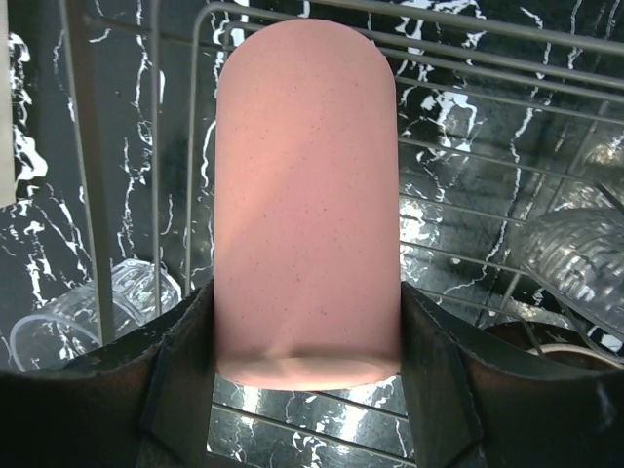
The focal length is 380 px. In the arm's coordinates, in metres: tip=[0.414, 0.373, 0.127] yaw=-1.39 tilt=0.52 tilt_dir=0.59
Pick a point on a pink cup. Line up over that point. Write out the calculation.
Pink cup: pixel (308, 270)
Where the gripper would land: (311, 287)
Gap right in the image ≈ 0.008 m
Gap up in the image ≈ 0.025 m
Image right, in the arm's axes = (cos(yaw), sin(yaw)) = (cos(-1.39), sin(-1.39)) = (0.180, -0.984)
Image up, in the arm's axes = (-sin(yaw), cos(yaw)) = (0.984, 0.180)
Move = gap right × image right + gap up × image up = 0.008 × (0.180, -0.984) + 0.025 × (0.984, 0.180) = (0.026, -0.003) m
Target = tip + move = (0.414, 0.373) + (0.026, -0.003) = (0.440, 0.370) m
Length of the move = √(0.026² + (-0.003)²) = 0.026 m
Lined up already (within 0.02 m)? 0.026 ≥ 0.02, so no
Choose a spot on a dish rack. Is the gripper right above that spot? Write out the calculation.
Dish rack: pixel (549, 179)
Where the gripper would land: (311, 287)
Gap right in the image ≈ 0.116 m
Gap up in the image ≈ 0.019 m
Image right, in the arm's axes = (cos(yaw), sin(yaw)) = (cos(-1.39), sin(-1.39)) = (0.180, -0.984)
Image up, in the arm's axes = (-sin(yaw), cos(yaw)) = (0.984, 0.180)
Move = gap right × image right + gap up × image up = 0.116 × (0.180, -0.984) + 0.019 × (0.984, 0.180) = (0.040, -0.111) m
Target = tip + move = (0.414, 0.373) + (0.040, -0.111) = (0.454, 0.262) m
Length of the move = √(0.040² + (-0.111)²) = 0.118 m
Lined up (within 0.02 m)? 0.118 ≥ 0.02, so no
